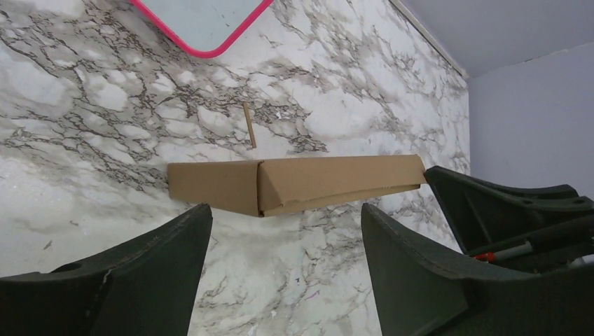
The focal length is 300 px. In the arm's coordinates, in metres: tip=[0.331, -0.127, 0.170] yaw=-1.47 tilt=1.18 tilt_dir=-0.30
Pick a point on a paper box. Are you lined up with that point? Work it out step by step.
Paper box: at (260, 188)
Spot straight below the gripper: (165, 213)
Error right in the picture ≈ 0.006 m
Error up in the picture ≈ 0.012 m
Picture right, in the arm's axes = (cos(yaw), sin(yaw)) = (cos(-1.47), sin(-1.47)) = (0.101, -0.995)
Picture up, in the arm's axes = (-sin(yaw), cos(yaw)) = (0.995, 0.101)
Move = error right × picture right + error up × picture up = 0.006 × (0.101, -0.995) + 0.012 × (0.995, 0.101) = (0.013, -0.005) m
Target = tip + move = (0.331, -0.127) + (0.013, -0.005) = (0.344, -0.132) m
Length of the move = √(0.013² + (-0.005)²) = 0.014 m
Lined up (within 0.02 m)? 0.014 < 0.02, so yes
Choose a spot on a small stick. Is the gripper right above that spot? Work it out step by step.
Small stick: at (246, 110)
Spot straight below the gripper: (165, 213)
Error right in the picture ≈ 0.075 m
Error up in the picture ≈ 0.110 m
Picture right, in the arm's axes = (cos(yaw), sin(yaw)) = (cos(-1.47), sin(-1.47)) = (0.101, -0.995)
Picture up, in the arm's axes = (-sin(yaw), cos(yaw)) = (0.995, 0.101)
Move = error right × picture right + error up × picture up = 0.075 × (0.101, -0.995) + 0.110 × (0.995, 0.101) = (0.117, -0.064) m
Target = tip + move = (0.331, -0.127) + (0.117, -0.064) = (0.448, -0.191) m
Length of the move = √(0.117² + (-0.064)²) = 0.133 m
Lined up (within 0.02 m)? 0.133 ≥ 0.02, so no
